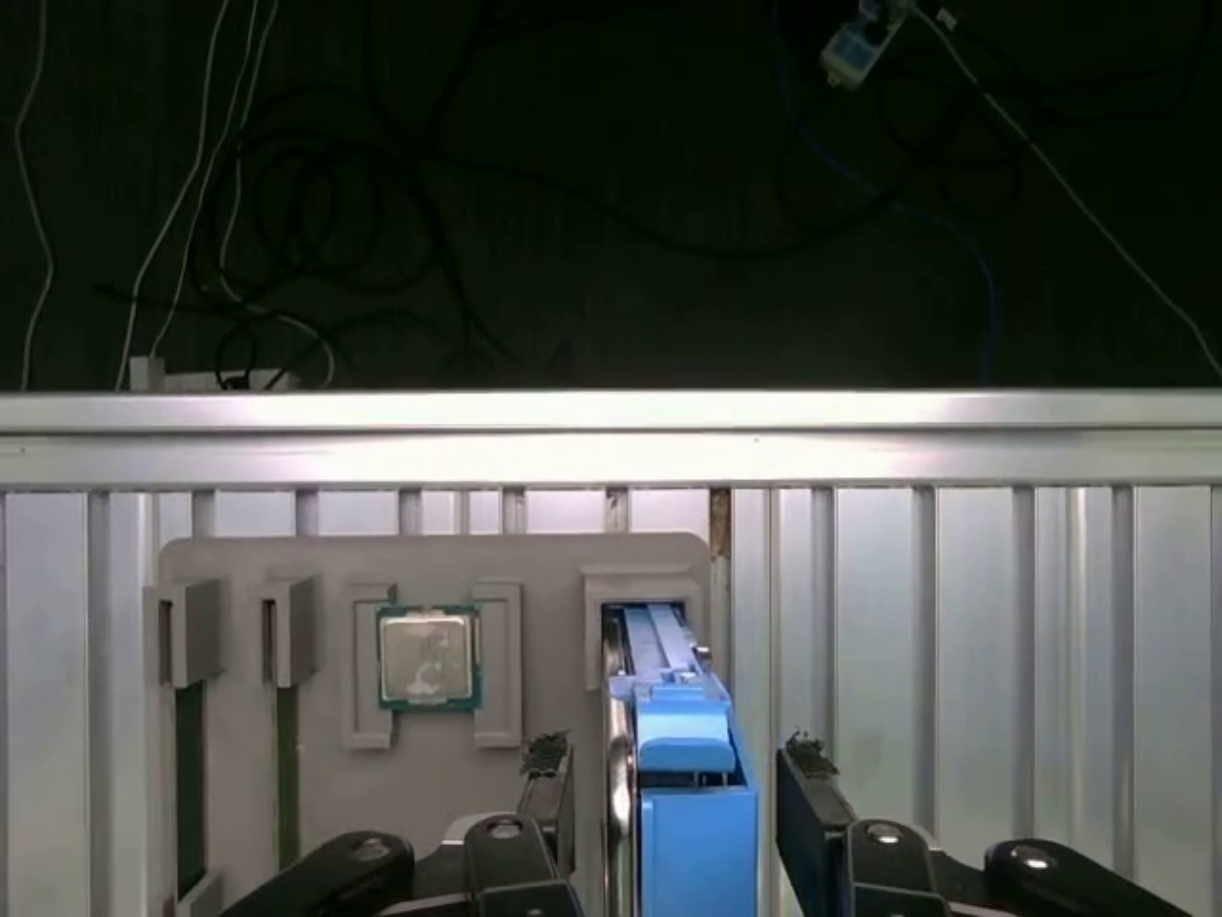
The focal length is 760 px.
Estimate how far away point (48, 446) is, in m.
0.286
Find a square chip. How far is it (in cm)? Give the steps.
Pixel: (426, 660)
Edge pixels: (378, 660), (477, 657)
Size in pixels = sqrt((477 - 378)^2 + (660 - 657)^2) = 99 px
Physical size: about 3.6 cm
Distance from the camera = focal length * physical size / size in pixels = 760 * 3.6 / 99 = 27.6 cm
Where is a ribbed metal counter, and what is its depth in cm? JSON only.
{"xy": [957, 614], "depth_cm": 29.4}
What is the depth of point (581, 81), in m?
1.103
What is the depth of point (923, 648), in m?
0.293
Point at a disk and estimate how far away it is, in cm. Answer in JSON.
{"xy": [686, 814], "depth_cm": 13.2}
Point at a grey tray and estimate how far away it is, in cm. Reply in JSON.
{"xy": [249, 562], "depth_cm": 27.9}
